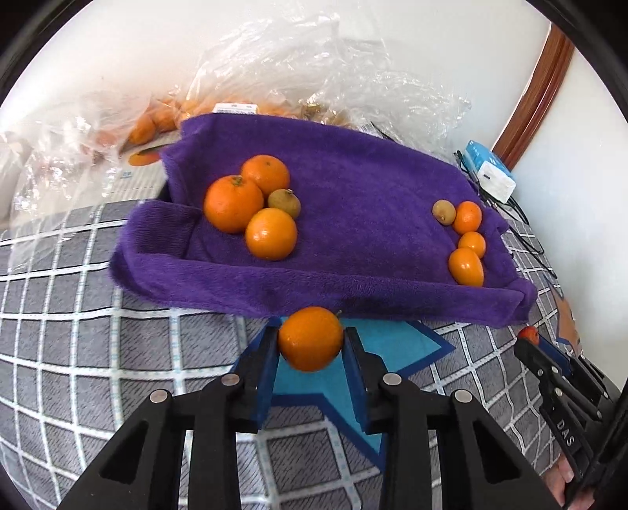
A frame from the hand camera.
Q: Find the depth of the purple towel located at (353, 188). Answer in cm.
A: 22.9
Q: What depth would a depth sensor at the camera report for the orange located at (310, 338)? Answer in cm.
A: 10.4
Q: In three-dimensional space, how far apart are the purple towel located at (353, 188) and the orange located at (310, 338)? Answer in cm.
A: 17.3
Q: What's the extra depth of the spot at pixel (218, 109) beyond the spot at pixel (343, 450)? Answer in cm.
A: 12.2
